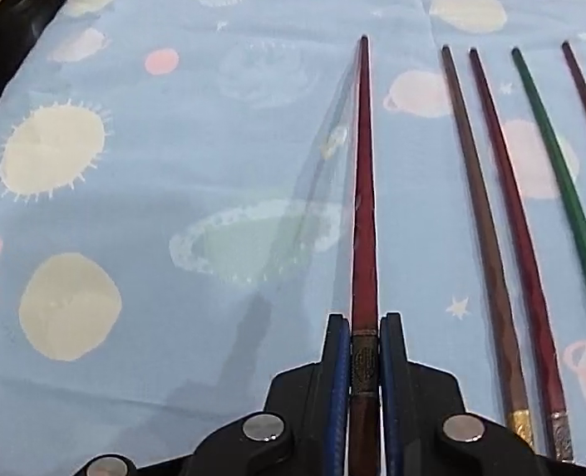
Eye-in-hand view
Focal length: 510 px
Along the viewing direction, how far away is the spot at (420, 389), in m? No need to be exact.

0.09 meters

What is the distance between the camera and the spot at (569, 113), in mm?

235 millimeters

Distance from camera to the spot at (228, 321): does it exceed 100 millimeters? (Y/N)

Y

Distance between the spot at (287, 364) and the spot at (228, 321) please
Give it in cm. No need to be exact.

3 centimeters

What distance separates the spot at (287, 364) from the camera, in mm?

180 millimeters

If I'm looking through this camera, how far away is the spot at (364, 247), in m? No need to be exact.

0.20 meters

